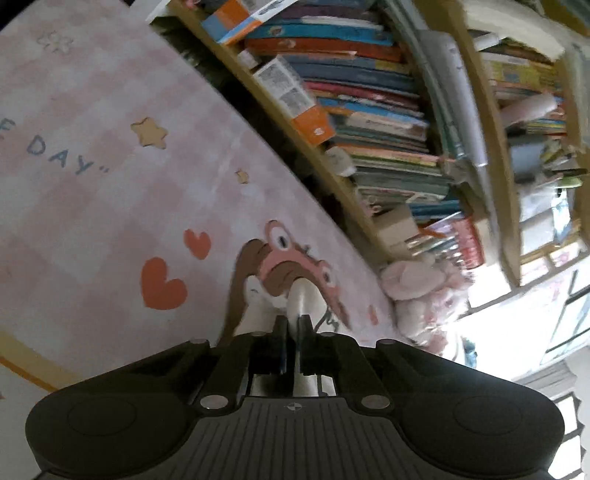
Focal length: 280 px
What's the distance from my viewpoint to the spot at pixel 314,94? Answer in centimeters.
36.9 centimeters
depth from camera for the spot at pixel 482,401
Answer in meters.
0.050 meters
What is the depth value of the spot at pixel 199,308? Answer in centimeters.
17.0 centimeters
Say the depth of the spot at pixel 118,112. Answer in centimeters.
16.0 centimeters
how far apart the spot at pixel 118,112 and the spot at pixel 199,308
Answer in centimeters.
16.2 centimeters
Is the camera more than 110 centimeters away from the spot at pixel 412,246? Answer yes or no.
no
